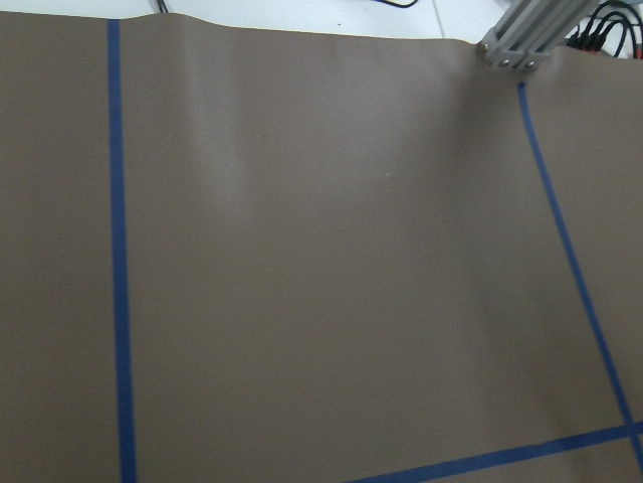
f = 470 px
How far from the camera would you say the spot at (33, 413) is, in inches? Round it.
I'd estimate 12 inches.

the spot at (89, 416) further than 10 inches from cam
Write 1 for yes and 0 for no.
1

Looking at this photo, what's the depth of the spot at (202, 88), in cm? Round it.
Estimated at 40 centimeters.

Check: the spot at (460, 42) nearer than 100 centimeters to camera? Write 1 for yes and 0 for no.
1

